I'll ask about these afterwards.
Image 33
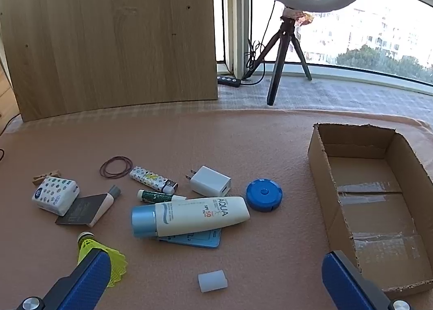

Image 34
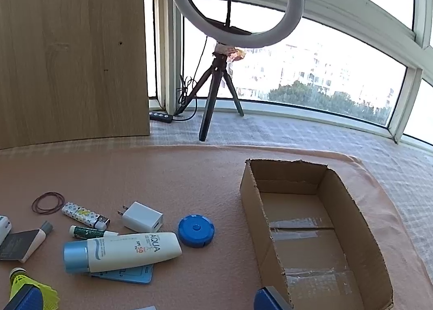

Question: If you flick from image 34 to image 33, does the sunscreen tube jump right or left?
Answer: Right.

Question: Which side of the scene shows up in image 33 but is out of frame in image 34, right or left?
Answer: Left.

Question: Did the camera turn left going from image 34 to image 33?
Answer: Yes.

